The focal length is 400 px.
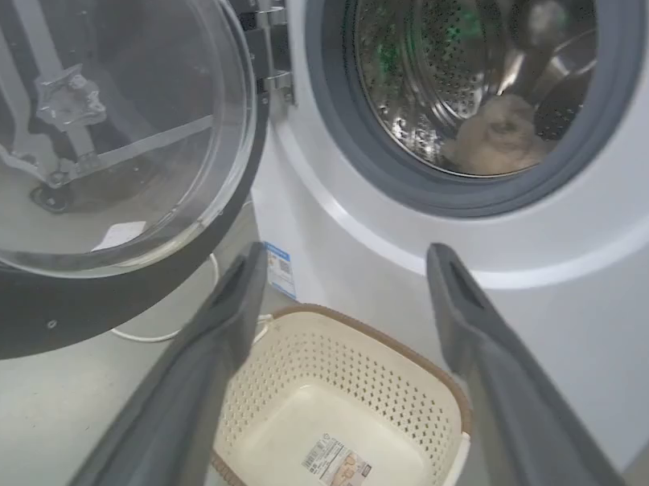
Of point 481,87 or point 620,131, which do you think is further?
point 481,87

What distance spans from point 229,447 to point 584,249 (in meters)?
0.494

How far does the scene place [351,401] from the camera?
602 millimetres

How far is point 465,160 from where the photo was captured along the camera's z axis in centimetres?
59.8

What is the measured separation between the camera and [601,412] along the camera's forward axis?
406mm

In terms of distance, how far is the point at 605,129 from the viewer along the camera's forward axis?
0.983 feet

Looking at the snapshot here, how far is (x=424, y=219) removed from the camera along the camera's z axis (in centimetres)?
47.1

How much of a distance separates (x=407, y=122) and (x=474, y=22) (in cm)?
20.3

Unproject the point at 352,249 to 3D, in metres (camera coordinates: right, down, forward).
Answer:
(0.040, 0.009, 0.561)

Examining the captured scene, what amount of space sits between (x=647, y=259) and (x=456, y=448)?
262 millimetres

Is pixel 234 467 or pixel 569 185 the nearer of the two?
pixel 569 185

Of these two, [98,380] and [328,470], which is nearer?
[328,470]

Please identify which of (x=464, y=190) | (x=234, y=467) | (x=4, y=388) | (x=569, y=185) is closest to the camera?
(x=569, y=185)

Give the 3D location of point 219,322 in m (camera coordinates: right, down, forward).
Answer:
(-0.022, 0.017, 0.084)

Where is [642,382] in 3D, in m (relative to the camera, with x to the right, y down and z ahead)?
(0.303, 0.134, 0.359)

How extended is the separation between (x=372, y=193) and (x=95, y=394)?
56.0cm

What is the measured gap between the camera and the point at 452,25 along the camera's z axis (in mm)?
692

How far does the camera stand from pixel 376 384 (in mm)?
562

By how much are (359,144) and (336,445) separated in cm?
41.4

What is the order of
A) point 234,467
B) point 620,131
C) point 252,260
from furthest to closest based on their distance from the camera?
point 234,467 > point 620,131 > point 252,260

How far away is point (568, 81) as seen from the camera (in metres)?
0.604

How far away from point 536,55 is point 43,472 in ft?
3.225

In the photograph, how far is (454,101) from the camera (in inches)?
29.89
